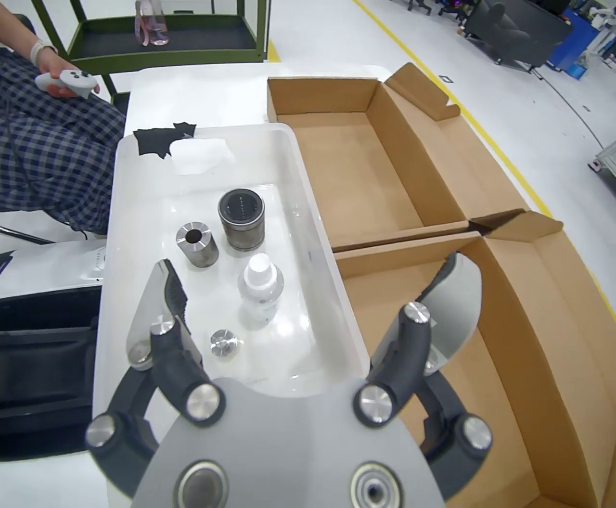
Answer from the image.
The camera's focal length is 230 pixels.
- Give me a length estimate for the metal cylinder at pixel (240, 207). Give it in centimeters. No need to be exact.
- 8 cm
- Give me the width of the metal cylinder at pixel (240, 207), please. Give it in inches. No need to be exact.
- 2 in
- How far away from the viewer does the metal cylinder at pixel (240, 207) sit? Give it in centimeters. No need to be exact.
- 27 cm
